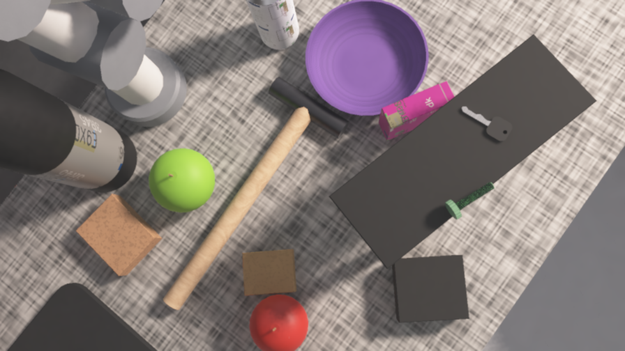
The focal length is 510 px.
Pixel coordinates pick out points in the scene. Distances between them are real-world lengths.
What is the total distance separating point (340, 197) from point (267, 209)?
0.188 meters

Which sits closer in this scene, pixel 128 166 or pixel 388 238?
pixel 388 238

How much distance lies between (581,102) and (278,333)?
0.398 metres

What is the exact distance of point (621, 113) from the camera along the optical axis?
2.134 ft

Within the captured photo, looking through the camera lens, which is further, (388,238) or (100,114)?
(100,114)

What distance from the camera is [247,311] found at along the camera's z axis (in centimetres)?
64.7

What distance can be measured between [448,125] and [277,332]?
295mm

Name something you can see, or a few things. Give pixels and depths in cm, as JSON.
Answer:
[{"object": "key", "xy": [492, 125], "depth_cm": 49.6}, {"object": "box", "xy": [118, 235], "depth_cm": 64.8}]

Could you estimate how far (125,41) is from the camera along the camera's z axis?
0.522 m

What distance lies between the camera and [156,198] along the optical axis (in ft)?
2.031

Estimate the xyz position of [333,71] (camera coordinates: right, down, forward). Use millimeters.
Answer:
(28, -139, 682)

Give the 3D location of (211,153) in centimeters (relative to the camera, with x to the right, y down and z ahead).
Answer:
(-13.4, -2.9, 68.2)

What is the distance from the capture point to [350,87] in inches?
26.67

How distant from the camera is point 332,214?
0.658 metres

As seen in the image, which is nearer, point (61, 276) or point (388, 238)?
point (388, 238)

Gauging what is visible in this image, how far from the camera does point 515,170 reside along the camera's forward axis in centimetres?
64.9

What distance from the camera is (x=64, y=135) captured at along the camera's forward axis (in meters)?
0.514

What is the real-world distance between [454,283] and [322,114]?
0.854 feet
